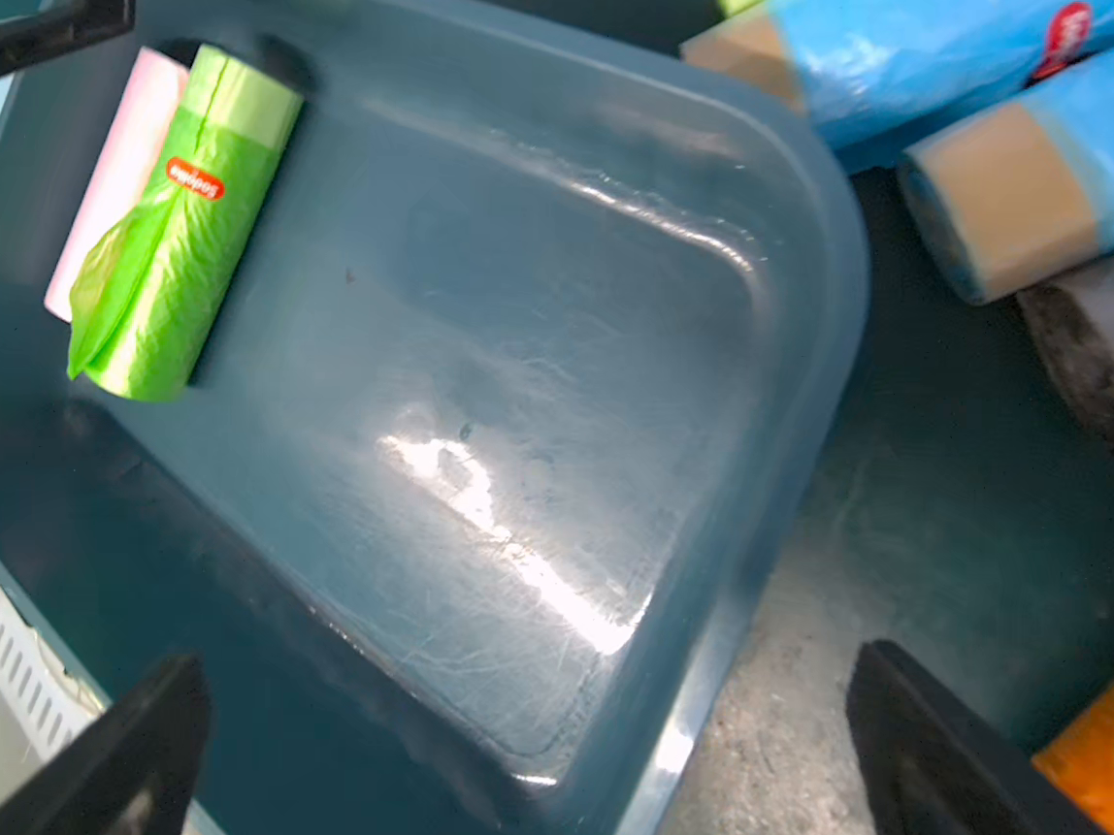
Does the green roll at pixel (161, 264) come after or before the image centre in a left-to-right scan? -> Before.
If objects were handed over in order from the top of the image to the bottom, which of the pink roll at pixel (154, 85) or the green roll at pixel (161, 264) would be handed over last? -> The green roll.
